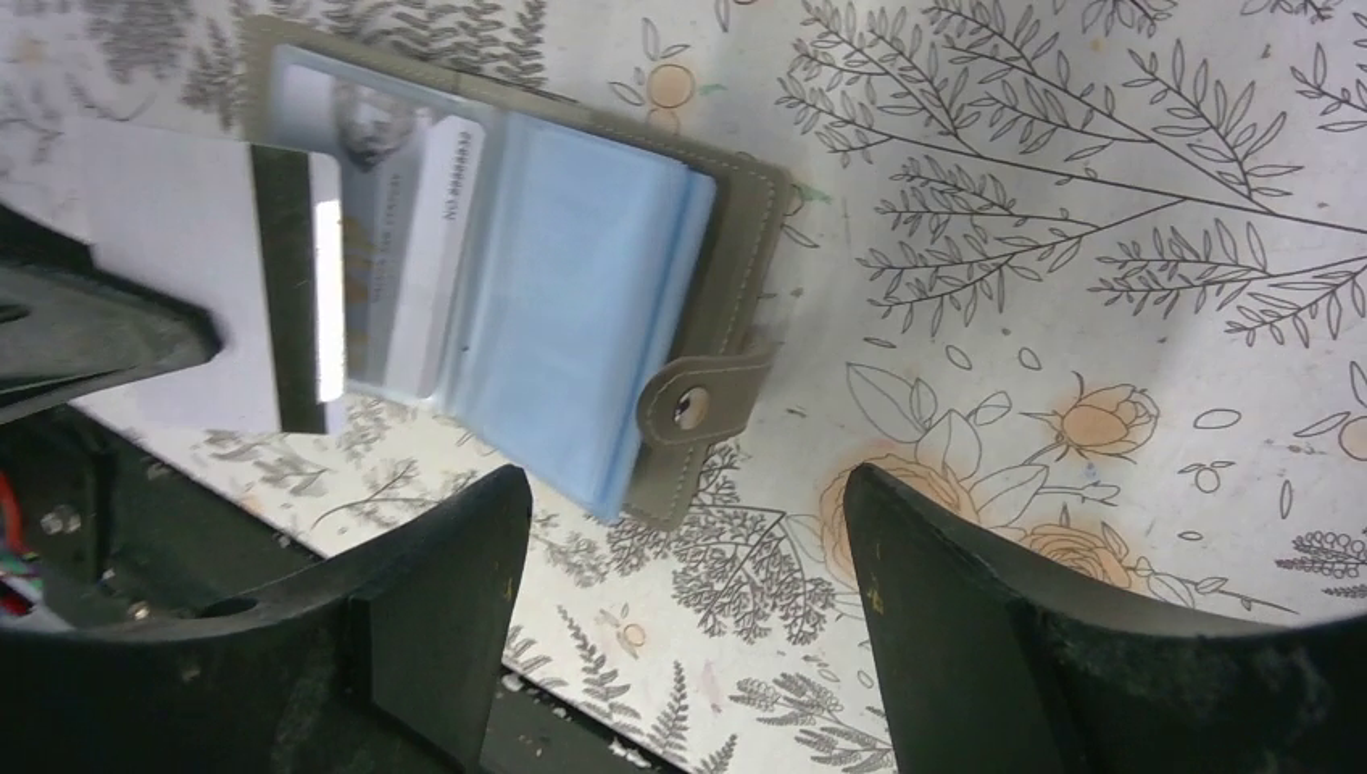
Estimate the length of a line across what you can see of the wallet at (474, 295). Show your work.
True size ≈ 10.0 cm
Edge pixels: (438, 409), (539, 93)
Apparent size = √((539 − 438)² + (409 − 93)²) = 332 px
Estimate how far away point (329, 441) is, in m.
0.256
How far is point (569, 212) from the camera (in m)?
0.181
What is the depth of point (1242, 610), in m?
0.156
